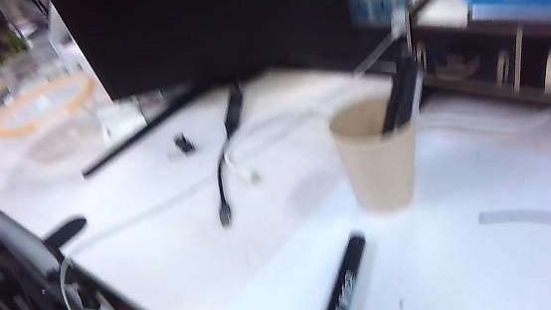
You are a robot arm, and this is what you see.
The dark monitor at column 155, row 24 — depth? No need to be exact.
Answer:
Looks like 59 cm.
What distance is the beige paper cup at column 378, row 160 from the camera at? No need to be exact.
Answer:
It's about 37 cm away.
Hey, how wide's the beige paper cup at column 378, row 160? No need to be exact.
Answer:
6 cm wide.
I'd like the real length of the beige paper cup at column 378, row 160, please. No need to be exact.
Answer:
Around 10 cm, longest side.
